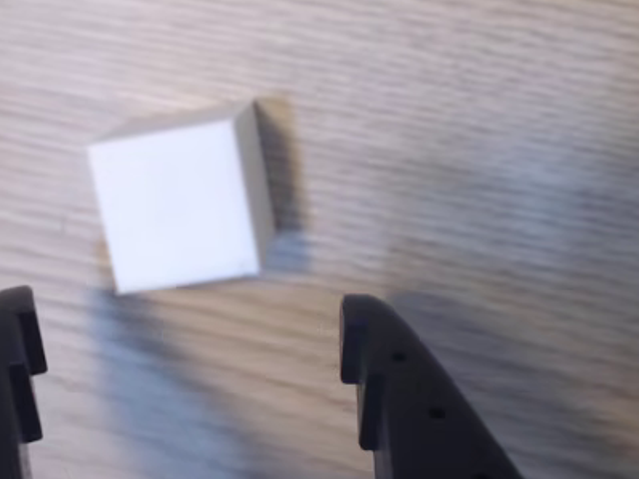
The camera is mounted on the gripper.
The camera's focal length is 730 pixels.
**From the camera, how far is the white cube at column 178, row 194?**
4.6 in

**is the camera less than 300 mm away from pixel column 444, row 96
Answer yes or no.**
yes

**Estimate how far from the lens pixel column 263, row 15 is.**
5.2 in

